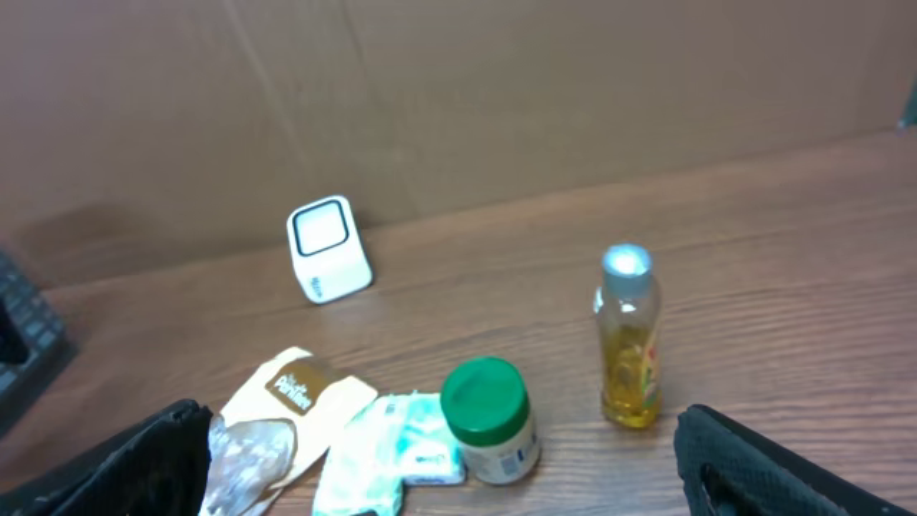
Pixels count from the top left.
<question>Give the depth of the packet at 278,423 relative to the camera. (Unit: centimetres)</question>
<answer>about 43.6 cm</answer>
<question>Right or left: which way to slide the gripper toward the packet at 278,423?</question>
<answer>left</answer>
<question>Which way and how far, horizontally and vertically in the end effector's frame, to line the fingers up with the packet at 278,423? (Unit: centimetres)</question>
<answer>left 16.7 cm / down 25.3 cm</answer>
